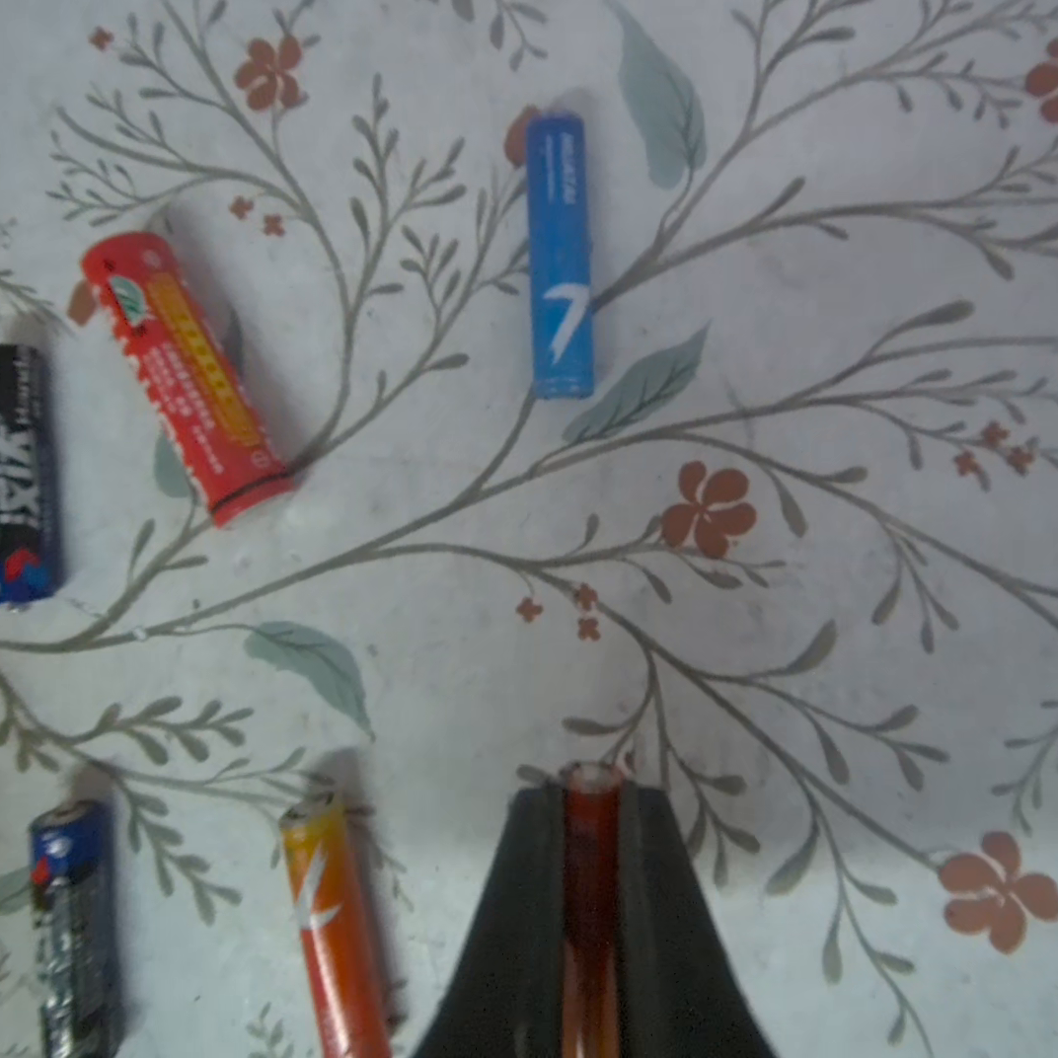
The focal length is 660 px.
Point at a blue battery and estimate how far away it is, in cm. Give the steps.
Pixel: (559, 260)
Endpoints: (553, 112), (564, 399)
Apparent size = √((564 − 553)² + (399 − 112)²) = 287 px
Real size ≈ 4.4 cm
Distance from the camera = focal length × real size / apparent size = 660 × 4.4 / 287 = 10.1 cm
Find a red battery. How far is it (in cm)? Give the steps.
Pixel: (188, 376)
Endpoints: (113, 236), (256, 504)
Apparent size = √((256 − 113)² + (504 − 236)²) = 304 px
Real size ≈ 4.7 cm
Distance from the camera = focal length × real size / apparent size = 660 × 4.7 / 304 = 10.2 cm
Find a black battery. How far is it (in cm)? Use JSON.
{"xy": [9, 475], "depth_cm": 11.3}
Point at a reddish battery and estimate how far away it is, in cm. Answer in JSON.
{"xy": [590, 885], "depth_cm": 8.2}
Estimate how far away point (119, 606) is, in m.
0.120
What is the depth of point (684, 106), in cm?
11.5
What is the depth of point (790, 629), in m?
0.113
